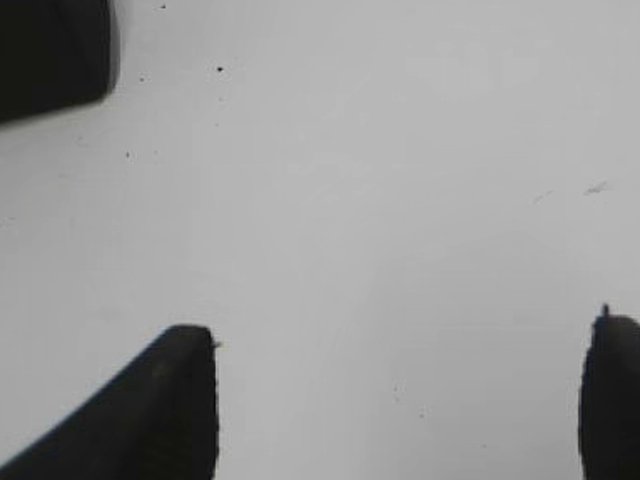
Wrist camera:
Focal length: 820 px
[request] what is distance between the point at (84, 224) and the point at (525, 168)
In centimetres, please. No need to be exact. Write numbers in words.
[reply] Twenty-one centimetres.
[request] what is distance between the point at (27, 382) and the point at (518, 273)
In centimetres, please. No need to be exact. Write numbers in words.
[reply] Twenty-one centimetres.
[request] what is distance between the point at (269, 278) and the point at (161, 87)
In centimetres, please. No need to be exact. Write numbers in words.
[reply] Thirteen centimetres.
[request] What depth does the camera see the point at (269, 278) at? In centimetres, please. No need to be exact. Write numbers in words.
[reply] Thirty-seven centimetres.
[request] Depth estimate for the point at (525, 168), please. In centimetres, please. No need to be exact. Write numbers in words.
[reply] Thirty-nine centimetres.
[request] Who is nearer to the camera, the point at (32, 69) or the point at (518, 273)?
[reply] The point at (518, 273).
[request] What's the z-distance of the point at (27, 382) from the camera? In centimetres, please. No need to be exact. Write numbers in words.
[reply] Thirty-six centimetres.
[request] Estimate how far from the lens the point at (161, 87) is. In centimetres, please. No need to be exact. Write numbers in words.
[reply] Forty-four centimetres.
